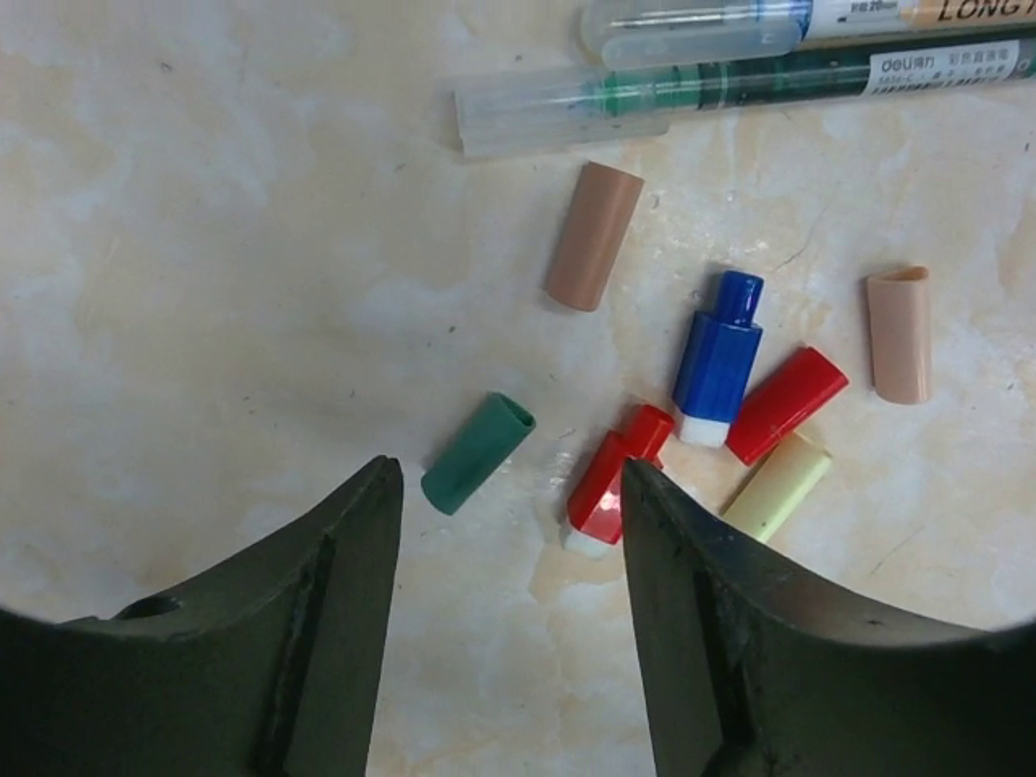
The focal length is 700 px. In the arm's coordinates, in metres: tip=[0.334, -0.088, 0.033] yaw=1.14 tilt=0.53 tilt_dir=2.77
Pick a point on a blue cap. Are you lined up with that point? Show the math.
Blue cap: pixel (724, 335)
Spot straight below the gripper: (512, 447)
Offset right in the image ≈ 0.047 m
Offset up in the image ≈ 0.028 m
Image right, in the arm's axes = (cos(yaw), sin(yaw)) = (cos(1.14), sin(1.14)) = (0.418, 0.909)
Image up, in the arm's axes = (-sin(yaw), cos(yaw)) = (-0.909, 0.418)
Move = offset right × image right + offset up × image up = 0.047 × (0.418, 0.909) + 0.028 × (-0.909, 0.418) = (-0.006, 0.054) m
Goal = tip + move = (0.334, -0.088) + (-0.006, 0.054) = (0.328, -0.034) m
Distance to move = √((-0.006)² + 0.054²) = 0.054 m
Lined up (within 0.02 m)? 0.054 ≥ 0.02, so no
